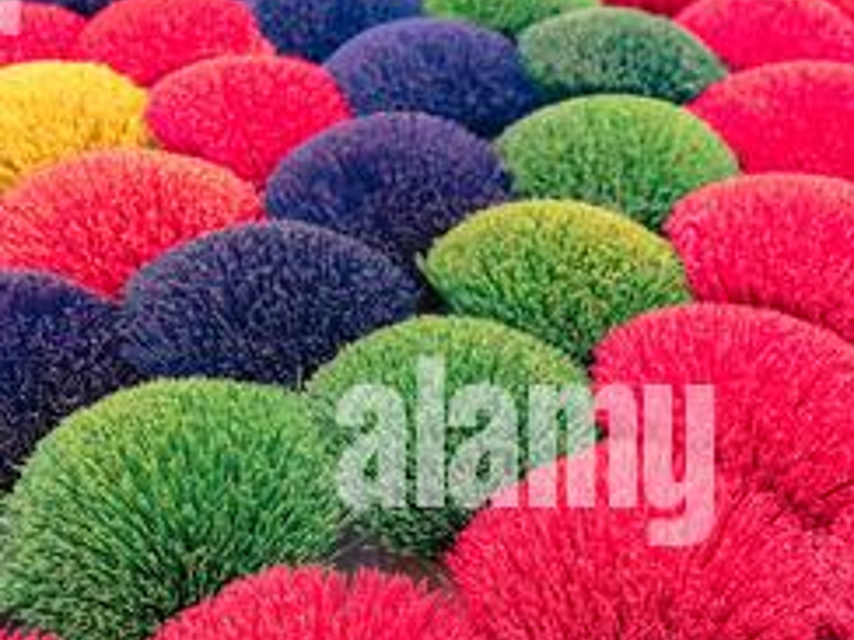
- I'm curious how long the dark blue bundle at x=260, y=302 is. (in cm) Round it. Number only.
= 39
